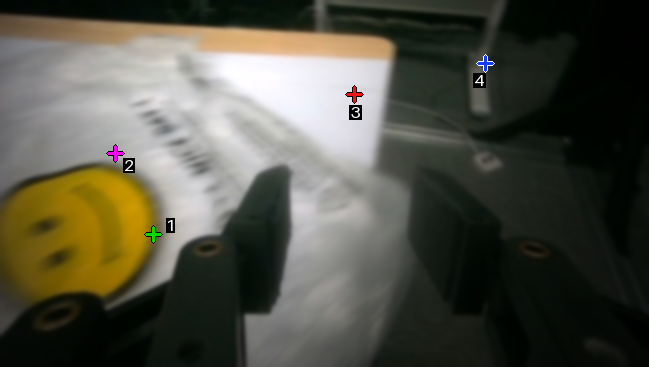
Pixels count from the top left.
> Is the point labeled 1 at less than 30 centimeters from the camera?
Yes.
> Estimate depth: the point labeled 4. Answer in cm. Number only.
154.2
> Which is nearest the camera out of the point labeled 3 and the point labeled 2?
point labeled 2
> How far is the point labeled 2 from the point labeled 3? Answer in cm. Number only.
19.4
